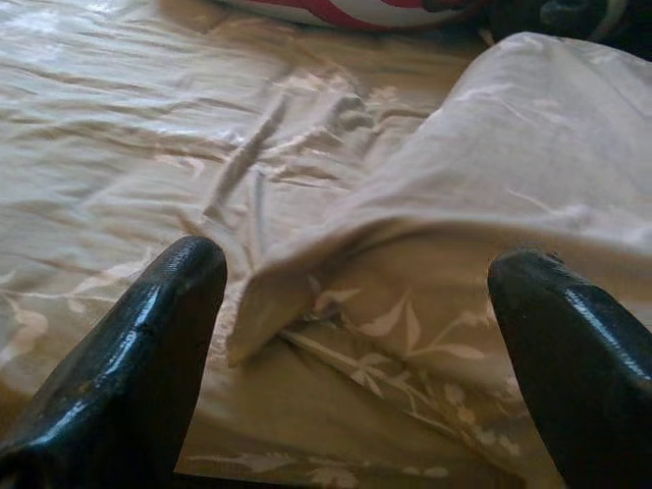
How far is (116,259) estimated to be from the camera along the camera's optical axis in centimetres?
36.3

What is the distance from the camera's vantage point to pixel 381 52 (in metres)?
0.730

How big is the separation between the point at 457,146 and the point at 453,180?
0.196 ft

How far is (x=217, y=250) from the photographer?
99 mm

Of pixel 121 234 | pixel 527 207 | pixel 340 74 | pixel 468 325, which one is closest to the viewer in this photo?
pixel 468 325

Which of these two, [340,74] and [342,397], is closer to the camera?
[342,397]

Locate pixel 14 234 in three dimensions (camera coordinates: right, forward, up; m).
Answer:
(-0.274, 0.364, 0.013)

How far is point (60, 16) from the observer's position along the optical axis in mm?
665

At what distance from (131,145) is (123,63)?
0.681 ft

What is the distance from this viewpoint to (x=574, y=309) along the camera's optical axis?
0.072 meters

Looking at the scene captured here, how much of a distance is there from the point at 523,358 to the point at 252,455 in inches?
12.91

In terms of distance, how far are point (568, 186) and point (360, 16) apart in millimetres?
546

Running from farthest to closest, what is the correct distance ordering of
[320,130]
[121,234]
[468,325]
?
[320,130] → [121,234] → [468,325]

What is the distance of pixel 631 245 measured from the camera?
27.1 centimetres

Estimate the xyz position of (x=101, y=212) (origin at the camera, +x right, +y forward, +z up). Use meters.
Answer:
(-0.216, 0.397, 0.036)

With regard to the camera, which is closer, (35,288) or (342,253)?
(342,253)

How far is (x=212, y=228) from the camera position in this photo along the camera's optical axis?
1.332ft

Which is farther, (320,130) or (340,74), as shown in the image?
(340,74)

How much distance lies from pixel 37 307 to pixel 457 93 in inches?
19.15

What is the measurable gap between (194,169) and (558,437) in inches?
17.53

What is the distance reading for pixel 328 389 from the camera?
0.319 m

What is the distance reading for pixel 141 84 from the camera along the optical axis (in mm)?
566

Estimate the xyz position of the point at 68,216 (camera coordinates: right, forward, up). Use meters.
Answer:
(-0.241, 0.387, 0.031)
